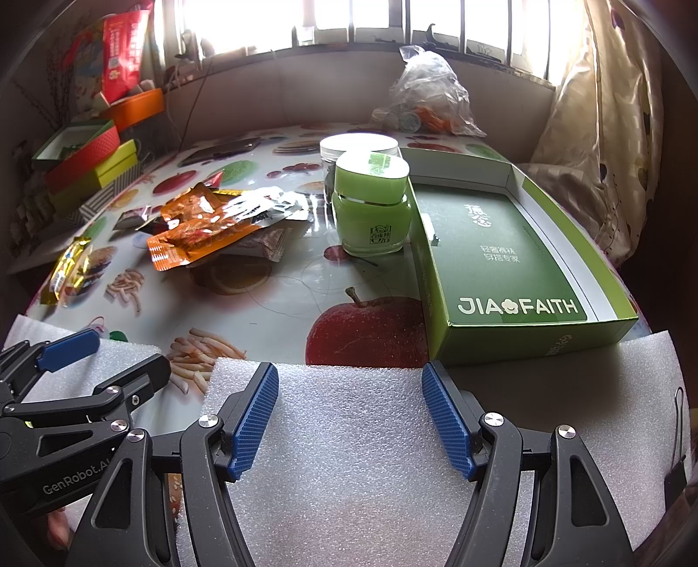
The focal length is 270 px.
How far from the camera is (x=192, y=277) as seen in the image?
0.610 ft

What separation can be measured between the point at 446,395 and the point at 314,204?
215mm

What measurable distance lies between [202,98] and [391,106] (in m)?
0.499

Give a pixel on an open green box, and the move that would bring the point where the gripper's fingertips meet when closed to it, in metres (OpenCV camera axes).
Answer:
(506,257), offset (0.124, -0.067, 0.055)

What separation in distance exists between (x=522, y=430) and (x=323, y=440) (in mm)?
79

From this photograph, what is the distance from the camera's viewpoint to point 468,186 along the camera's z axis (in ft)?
0.884

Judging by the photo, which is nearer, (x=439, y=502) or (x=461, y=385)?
(x=439, y=502)

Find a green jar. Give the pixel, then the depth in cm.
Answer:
(371, 205), 15.9 cm

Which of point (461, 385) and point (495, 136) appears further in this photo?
point (495, 136)

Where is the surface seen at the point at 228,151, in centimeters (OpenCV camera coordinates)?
(-22.5, -27.4, 41.8)

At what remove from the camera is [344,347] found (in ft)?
0.468

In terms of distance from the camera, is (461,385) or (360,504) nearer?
(360,504)

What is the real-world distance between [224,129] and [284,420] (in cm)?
73.9

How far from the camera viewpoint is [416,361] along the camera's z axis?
5.32 inches

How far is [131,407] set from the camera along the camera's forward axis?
8.6 centimetres

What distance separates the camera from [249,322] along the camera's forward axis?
0.510ft

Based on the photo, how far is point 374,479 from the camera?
9.1 cm

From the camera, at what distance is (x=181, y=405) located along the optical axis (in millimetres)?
118

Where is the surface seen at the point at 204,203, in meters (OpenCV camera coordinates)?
(-0.132, -0.087, 0.213)
